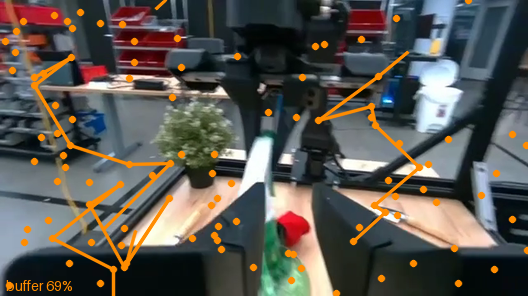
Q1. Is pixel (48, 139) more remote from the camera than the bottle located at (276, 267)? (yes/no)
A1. Yes.

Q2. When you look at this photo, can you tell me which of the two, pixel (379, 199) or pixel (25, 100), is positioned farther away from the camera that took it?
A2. Pixel (25, 100).

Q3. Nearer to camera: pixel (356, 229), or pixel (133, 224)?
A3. Pixel (356, 229).

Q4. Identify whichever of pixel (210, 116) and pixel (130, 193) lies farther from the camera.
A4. Pixel (130, 193).

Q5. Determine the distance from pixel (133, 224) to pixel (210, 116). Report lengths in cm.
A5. 28.4 cm.

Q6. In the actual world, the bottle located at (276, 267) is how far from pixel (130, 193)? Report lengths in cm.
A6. 229.1 cm.

